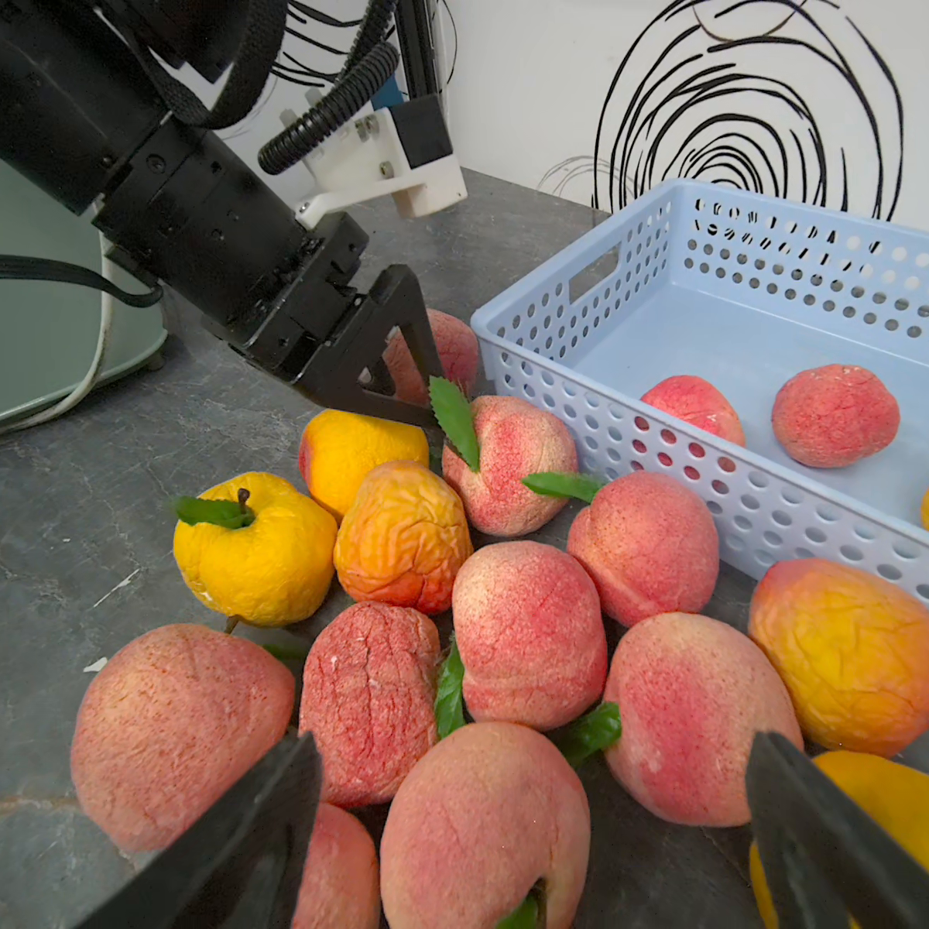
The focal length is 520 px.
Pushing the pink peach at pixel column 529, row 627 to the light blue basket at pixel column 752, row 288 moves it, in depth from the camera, farther
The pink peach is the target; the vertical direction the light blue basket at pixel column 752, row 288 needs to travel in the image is down.
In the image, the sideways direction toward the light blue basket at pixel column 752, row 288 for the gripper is right.
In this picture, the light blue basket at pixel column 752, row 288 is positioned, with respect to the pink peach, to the right.
